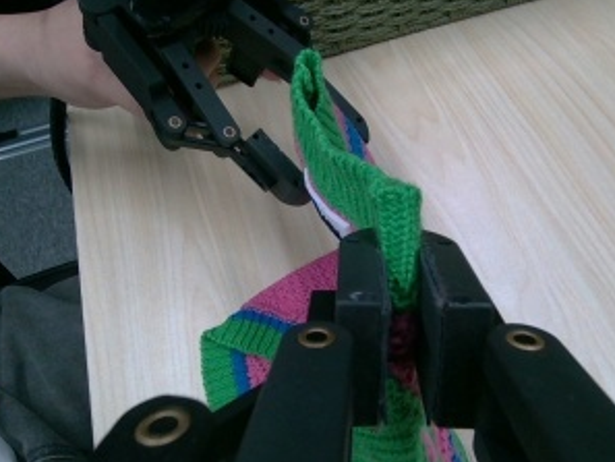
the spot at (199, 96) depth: 20 cm
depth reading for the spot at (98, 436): 25 cm
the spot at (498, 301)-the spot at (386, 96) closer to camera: The spot at (498, 301)
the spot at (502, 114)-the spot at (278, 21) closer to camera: The spot at (278, 21)
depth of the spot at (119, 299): 28 cm
